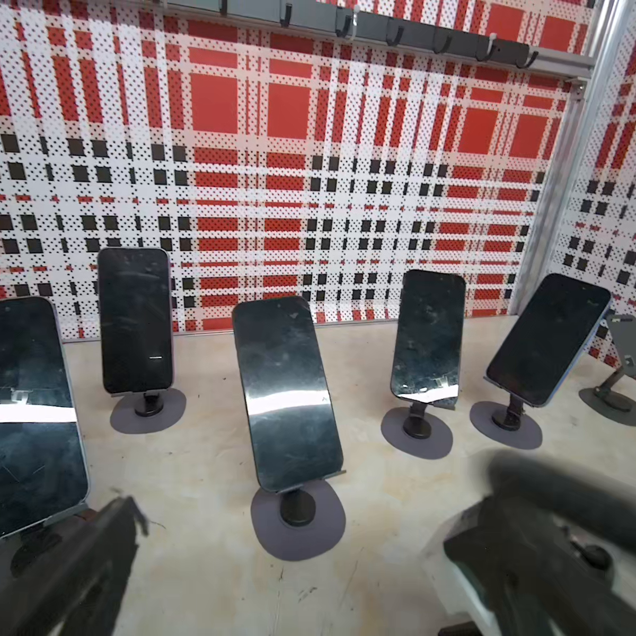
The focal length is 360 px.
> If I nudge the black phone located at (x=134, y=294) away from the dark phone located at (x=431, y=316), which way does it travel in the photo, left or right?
left
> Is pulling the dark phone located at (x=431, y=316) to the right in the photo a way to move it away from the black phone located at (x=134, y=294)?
yes
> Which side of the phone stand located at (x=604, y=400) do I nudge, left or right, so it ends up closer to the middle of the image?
right
